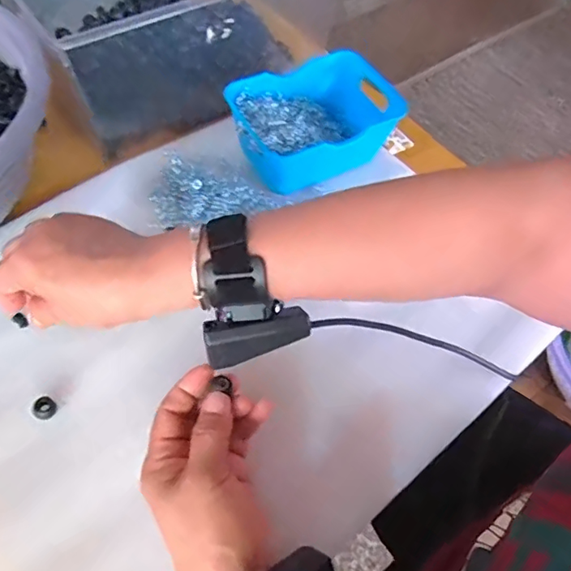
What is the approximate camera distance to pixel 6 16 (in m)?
0.45

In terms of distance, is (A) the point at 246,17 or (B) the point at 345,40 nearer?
(A) the point at 246,17

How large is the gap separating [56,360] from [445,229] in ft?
0.95

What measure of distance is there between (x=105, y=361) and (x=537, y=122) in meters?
1.36

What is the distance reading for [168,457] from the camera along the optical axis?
31.1 cm

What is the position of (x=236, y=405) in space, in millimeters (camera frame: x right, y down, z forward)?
(-32, 78, 333)

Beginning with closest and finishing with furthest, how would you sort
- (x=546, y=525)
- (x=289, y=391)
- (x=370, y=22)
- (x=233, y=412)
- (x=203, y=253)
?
(x=546, y=525) < (x=203, y=253) < (x=233, y=412) < (x=289, y=391) < (x=370, y=22)

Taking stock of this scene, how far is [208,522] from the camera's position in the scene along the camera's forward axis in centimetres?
28.3

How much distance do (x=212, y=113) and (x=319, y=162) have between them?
145mm

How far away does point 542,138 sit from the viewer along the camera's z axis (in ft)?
4.38

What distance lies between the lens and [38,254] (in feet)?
1.01

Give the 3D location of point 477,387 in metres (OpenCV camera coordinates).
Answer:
(0.151, 0.080, 0.401)

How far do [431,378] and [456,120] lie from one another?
110.8cm

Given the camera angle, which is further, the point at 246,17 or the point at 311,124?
the point at 246,17

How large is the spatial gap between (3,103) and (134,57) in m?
0.16

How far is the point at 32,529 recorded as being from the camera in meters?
0.32

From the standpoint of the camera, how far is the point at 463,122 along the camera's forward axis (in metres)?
1.34

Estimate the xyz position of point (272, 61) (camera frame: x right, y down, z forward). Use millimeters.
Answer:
(-16, -263, 599)

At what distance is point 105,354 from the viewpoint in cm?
39.0

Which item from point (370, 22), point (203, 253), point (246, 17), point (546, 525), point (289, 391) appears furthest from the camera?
point (370, 22)

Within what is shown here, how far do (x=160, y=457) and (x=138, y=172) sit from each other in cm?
28.0

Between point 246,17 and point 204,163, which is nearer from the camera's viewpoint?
point 204,163

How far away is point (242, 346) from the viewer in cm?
33.2
